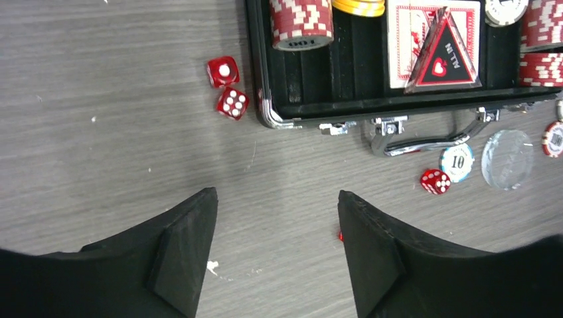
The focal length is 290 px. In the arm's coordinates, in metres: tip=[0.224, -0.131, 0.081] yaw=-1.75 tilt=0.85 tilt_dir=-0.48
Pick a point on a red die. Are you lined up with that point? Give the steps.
Red die: at (222, 67)
Spot straight below the gripper: (247, 177)
Gap right in the picture ~ -0.021 m
Gap up in the picture ~ 0.076 m
Picture right, in the arm's axes = (cos(yaw), sin(yaw)) = (cos(-1.75), sin(-1.75)) = (-0.178, -0.984)
Picture up, in the arm's axes = (-sin(yaw), cos(yaw)) = (0.984, -0.178)
Move = gap right * picture right + gap up * picture up = -0.021 * (-0.178, -0.984) + 0.076 * (0.984, -0.178) = (0.079, 0.007) m
Goal = tip + move = (0.224, -0.131) + (0.079, 0.007) = (0.303, -0.124) m
Length of the move = sqrt(0.079**2 + 0.007**2) = 0.079 m
Lined up (within 0.02 m)? 0.079 >= 0.02, so no
